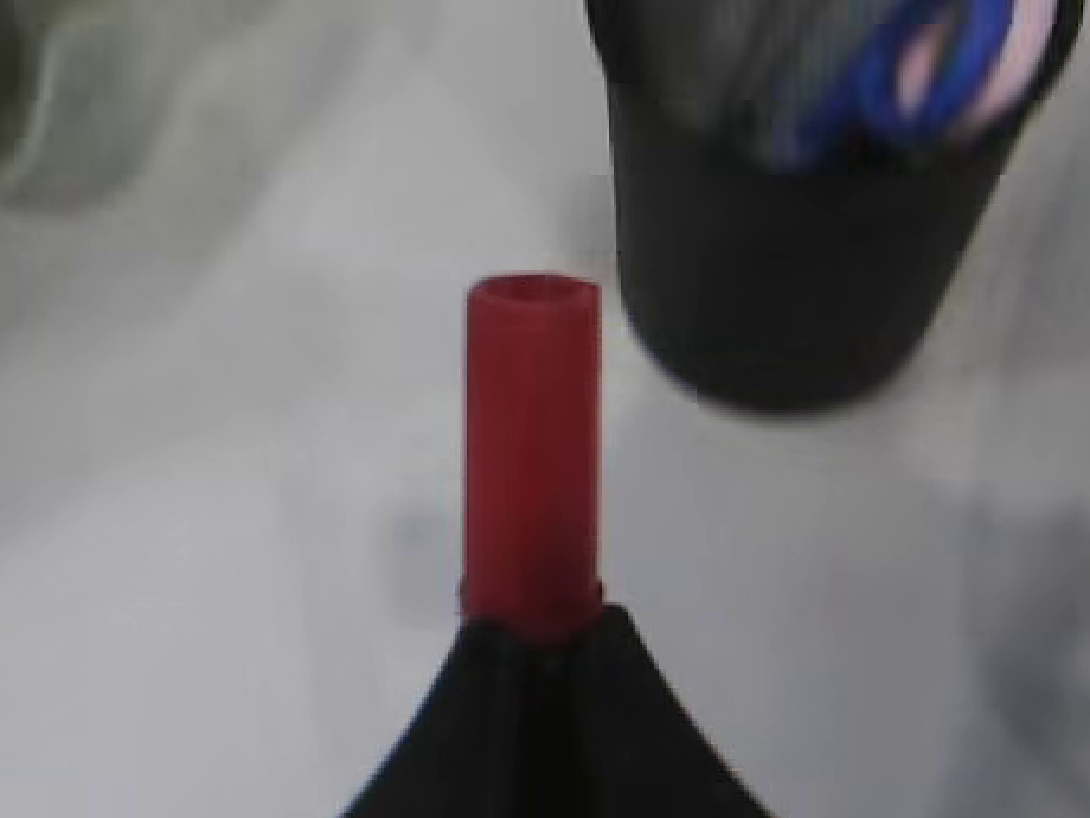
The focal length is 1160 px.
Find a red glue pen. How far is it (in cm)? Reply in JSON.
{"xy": [536, 444], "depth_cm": 9.8}
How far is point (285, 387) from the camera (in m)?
0.296
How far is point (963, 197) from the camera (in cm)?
20.3
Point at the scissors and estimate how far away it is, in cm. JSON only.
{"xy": [925, 39], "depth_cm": 19.8}
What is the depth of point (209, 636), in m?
0.276
